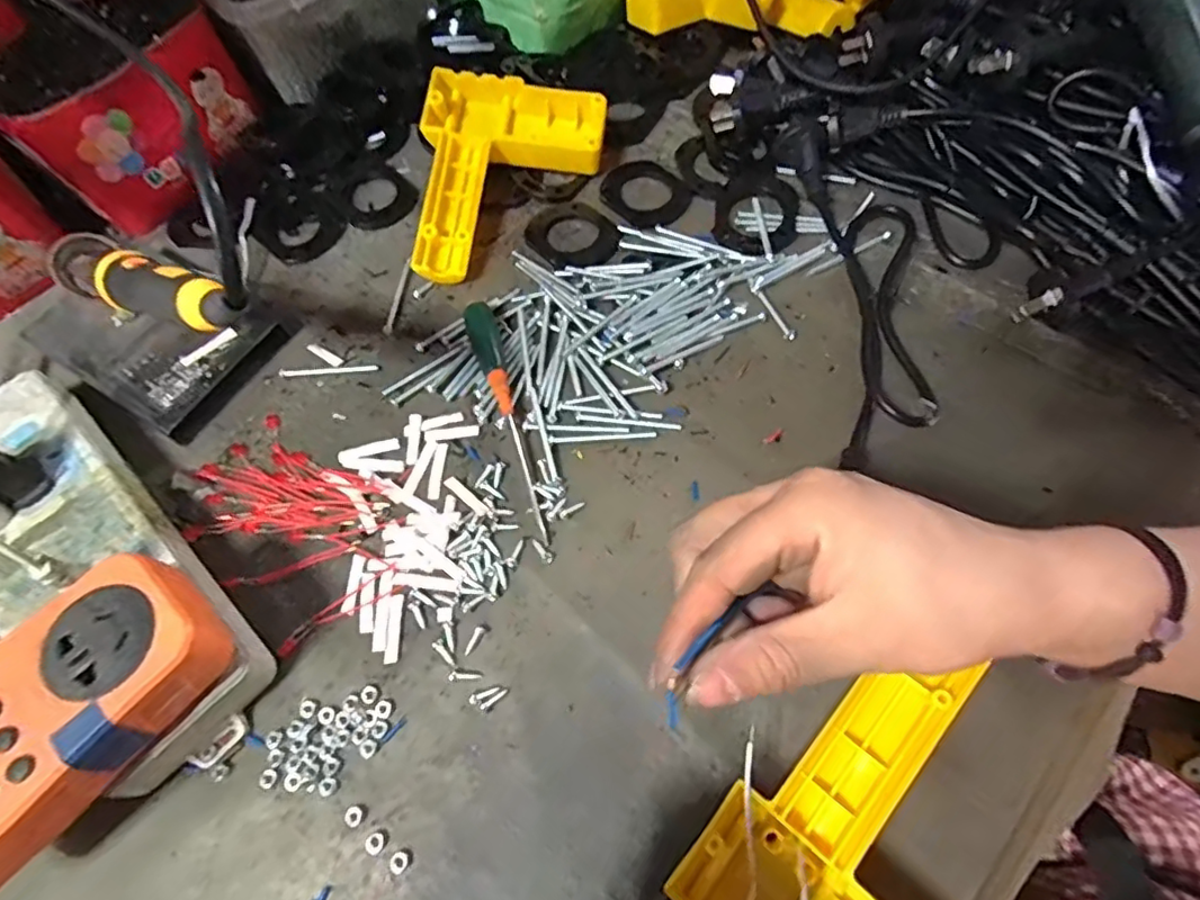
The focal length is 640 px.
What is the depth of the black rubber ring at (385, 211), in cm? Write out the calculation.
Edges: (339, 195), (419, 195)
Physical span across the line of sight ≈ 5.4 cm
Span in the image = 419 - 339 = 80 px
Distance from the camera = focal length * physical span / span in the image = 640 * 5.4 / 80 = 43.2 cm
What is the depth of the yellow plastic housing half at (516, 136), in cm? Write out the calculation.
Edges: (451, 69), (451, 285)
Physical span across the line of sight ≈ 13.7 cm
Span in the image = 285 - 69 = 216 px
Distance from the camera = focal length * physical span / span in the image = 640 * 13.7 / 216 = 40.6 cm
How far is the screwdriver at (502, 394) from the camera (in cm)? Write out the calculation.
Edges: (479, 301), (541, 547)
Physical span across the line of sight ≈ 13.5 cm
Span in the image = sqrt((541 - 479)^2 + (547 - 301)^2) = 254 px
Distance from the camera = focal length * physical span / span in the image = 640 * 13.5 / 254 = 34.0 cm
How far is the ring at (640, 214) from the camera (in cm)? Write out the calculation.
Edges: (599, 193), (692, 193)
Physical span across the line of sight ≈ 6.1 cm
Span in the image = 692 - 599 = 93 px
Distance from the camera = focal length * physical span / span in the image = 640 * 6.1 / 93 = 42.0 cm
